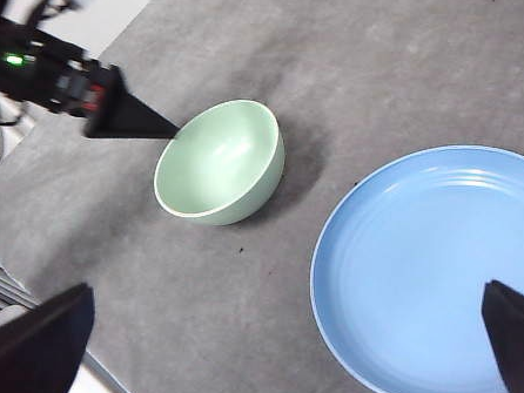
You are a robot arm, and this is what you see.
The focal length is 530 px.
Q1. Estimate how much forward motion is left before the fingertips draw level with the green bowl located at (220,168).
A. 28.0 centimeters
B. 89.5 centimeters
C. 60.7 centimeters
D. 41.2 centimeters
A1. D.

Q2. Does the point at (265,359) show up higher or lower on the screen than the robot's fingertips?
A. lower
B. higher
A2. A.

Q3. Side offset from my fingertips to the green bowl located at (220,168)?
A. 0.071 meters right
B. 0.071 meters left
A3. B.

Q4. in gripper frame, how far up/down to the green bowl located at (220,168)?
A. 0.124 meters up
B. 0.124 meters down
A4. B.

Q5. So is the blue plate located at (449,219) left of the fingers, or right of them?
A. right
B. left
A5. A.

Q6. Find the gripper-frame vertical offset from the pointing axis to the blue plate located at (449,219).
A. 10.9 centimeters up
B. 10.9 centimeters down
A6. B.

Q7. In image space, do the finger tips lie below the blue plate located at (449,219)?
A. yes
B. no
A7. A.

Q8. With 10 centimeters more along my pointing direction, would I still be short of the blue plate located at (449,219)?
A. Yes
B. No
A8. A.

